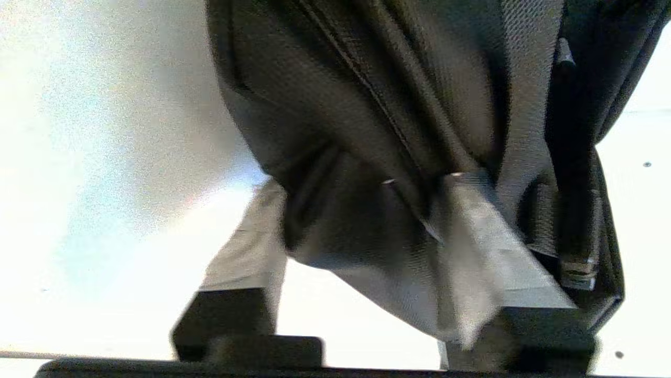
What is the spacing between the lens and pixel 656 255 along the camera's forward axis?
521mm

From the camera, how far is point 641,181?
56.9cm

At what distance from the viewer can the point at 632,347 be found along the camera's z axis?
0.50m

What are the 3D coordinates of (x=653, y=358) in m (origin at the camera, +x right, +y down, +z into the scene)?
(0.450, 0.234, 0.481)

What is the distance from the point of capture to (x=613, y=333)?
1.700 ft

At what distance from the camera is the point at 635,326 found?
506mm

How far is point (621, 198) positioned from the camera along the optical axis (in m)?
0.58

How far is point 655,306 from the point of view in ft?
1.64

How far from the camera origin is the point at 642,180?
56.9 cm

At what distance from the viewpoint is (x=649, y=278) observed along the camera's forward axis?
0.52 meters

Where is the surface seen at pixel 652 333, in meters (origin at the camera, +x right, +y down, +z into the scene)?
(0.459, 0.202, 0.490)
